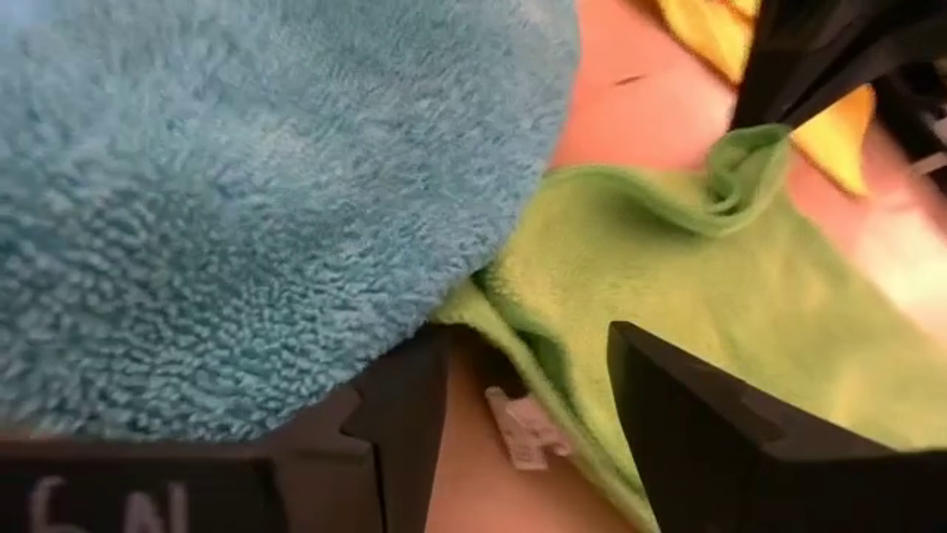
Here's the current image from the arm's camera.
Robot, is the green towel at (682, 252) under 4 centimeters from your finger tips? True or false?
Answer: False
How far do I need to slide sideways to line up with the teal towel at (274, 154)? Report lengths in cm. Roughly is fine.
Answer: Estimate: 5 centimeters left.
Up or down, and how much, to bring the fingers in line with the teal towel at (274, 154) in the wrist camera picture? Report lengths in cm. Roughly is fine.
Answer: 4 centimeters up.
